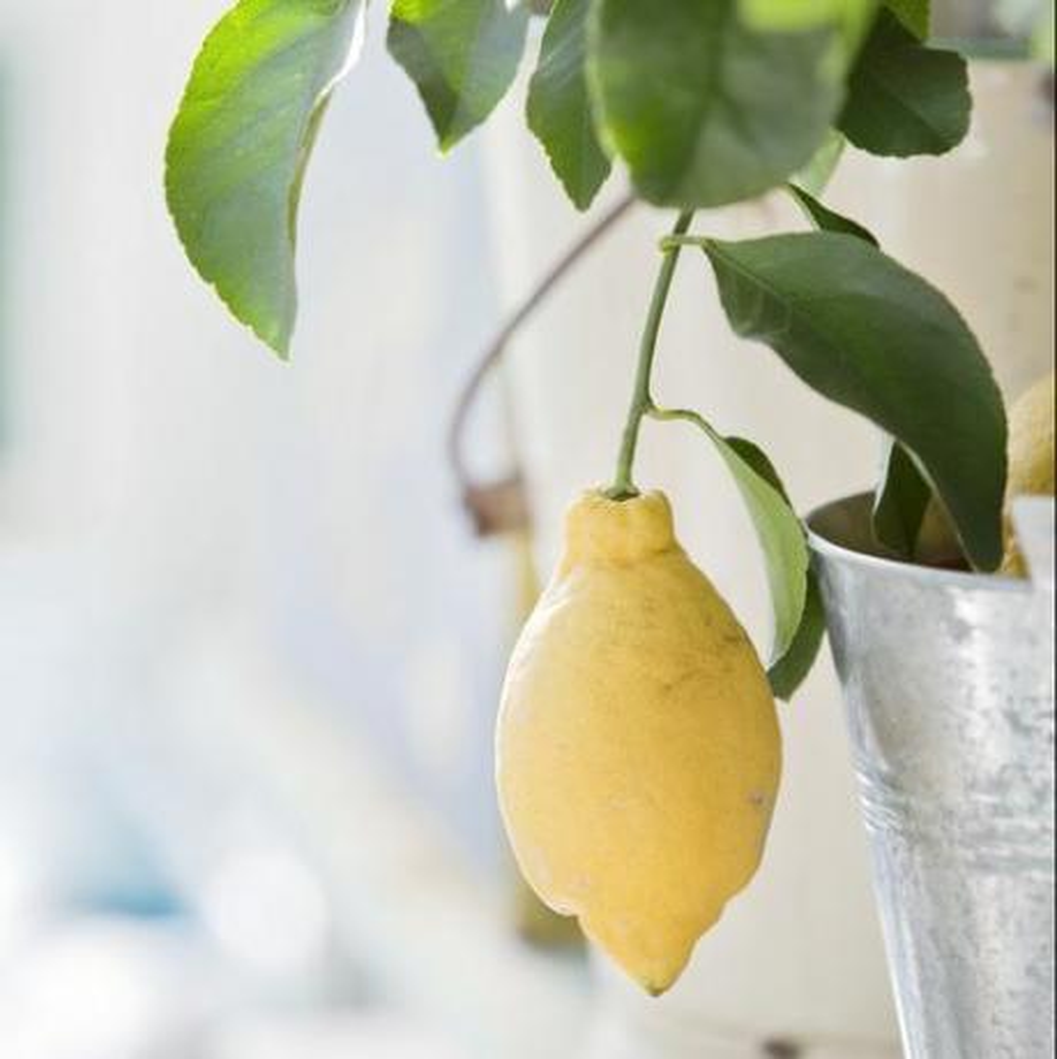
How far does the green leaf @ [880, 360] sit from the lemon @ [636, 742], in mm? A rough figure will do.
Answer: 94 mm
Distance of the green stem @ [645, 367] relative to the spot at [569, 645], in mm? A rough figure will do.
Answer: 64 mm
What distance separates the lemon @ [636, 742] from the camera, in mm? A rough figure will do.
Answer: 766 mm
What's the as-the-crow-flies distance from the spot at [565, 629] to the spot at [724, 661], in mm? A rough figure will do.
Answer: 35 mm
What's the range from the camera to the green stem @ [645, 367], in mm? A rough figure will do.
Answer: 794 mm
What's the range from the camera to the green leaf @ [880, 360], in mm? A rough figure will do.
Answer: 758 mm
